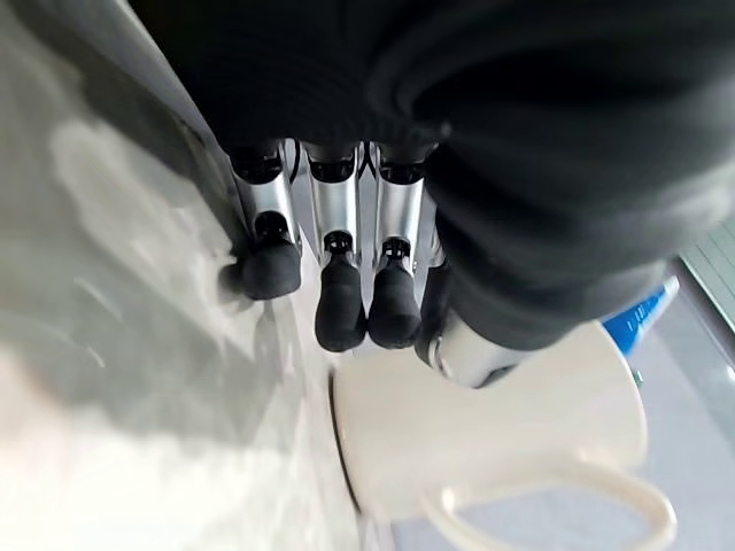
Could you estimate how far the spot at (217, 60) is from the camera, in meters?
0.070 meters
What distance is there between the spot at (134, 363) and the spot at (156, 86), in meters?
0.071 meters
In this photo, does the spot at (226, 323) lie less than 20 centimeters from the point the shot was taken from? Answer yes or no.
yes
